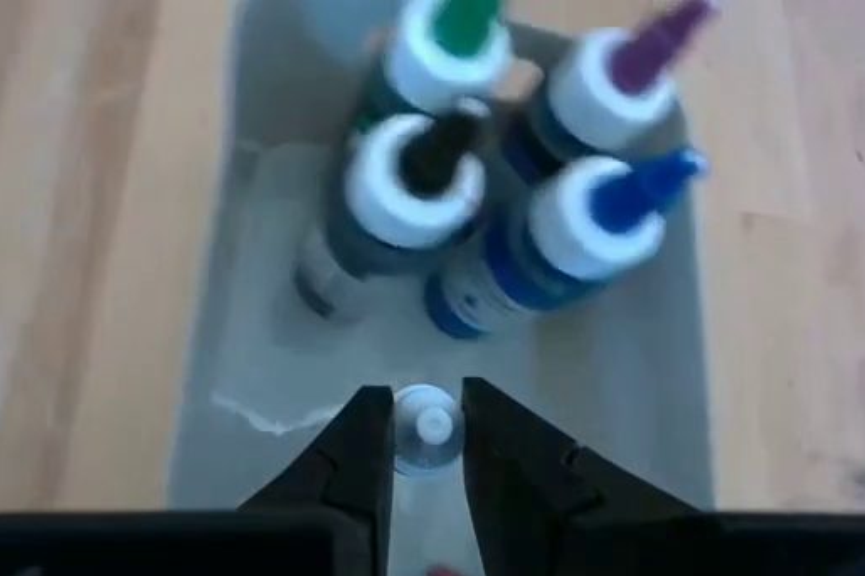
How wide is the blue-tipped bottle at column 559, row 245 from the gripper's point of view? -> Something like 1.2 inches.
